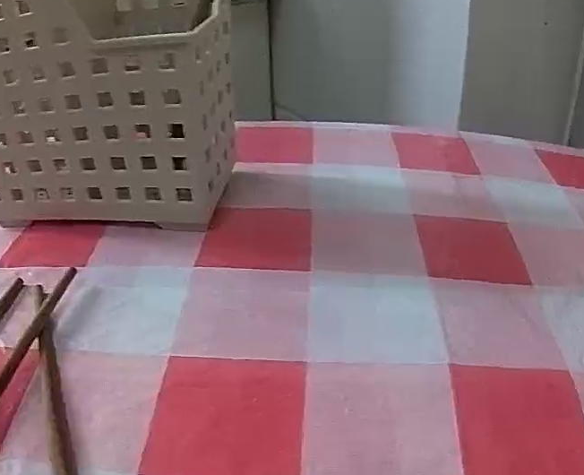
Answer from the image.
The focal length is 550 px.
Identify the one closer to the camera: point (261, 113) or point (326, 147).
point (326, 147)
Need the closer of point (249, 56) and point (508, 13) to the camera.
point (508, 13)
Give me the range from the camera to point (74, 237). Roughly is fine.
approximately 289 millimeters
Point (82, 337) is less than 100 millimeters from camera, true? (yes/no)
no
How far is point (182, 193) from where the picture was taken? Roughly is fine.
approximately 280 millimeters
